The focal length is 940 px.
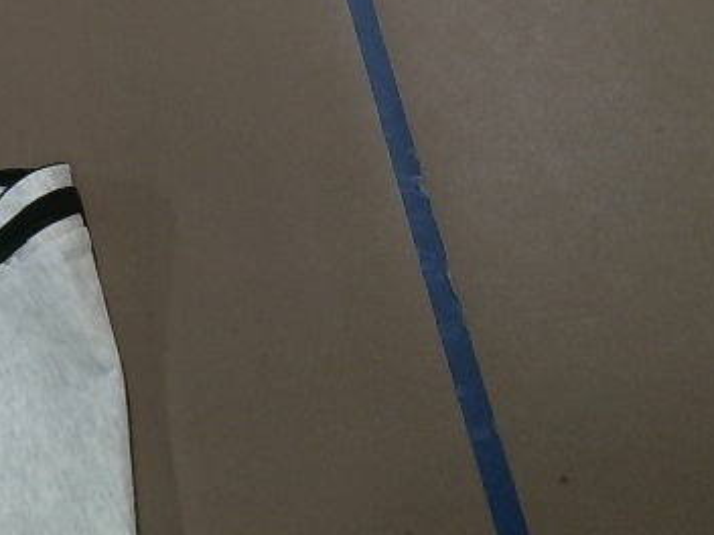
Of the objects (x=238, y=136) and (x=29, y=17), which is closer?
(x=238, y=136)

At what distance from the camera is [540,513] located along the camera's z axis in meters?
0.318

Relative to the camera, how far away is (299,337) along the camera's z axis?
0.355m

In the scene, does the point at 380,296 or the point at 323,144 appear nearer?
the point at 380,296

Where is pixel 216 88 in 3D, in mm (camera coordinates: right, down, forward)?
(-60, -77, 399)

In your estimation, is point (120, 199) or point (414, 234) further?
point (120, 199)

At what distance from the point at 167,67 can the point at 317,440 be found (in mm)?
179

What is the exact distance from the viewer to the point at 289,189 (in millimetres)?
376

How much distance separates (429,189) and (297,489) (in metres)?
0.123

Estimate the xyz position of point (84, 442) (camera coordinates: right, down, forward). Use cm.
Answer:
(-10.4, 6.7, 35.0)

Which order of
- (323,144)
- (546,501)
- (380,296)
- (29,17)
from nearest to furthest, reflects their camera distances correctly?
(546,501), (380,296), (323,144), (29,17)

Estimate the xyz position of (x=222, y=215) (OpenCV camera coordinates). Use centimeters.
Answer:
(-5.5, -2.1, 37.8)

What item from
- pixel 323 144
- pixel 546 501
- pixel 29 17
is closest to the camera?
pixel 546 501

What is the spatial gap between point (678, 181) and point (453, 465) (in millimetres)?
128

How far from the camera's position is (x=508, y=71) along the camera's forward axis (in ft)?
1.225

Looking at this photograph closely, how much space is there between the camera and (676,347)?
1.074ft

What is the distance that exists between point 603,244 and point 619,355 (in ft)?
0.134

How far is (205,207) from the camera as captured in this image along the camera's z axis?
381 millimetres

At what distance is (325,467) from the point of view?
0.337 metres

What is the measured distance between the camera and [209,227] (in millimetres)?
378

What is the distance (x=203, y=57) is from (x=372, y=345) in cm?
15.2

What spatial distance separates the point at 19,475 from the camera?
354 mm
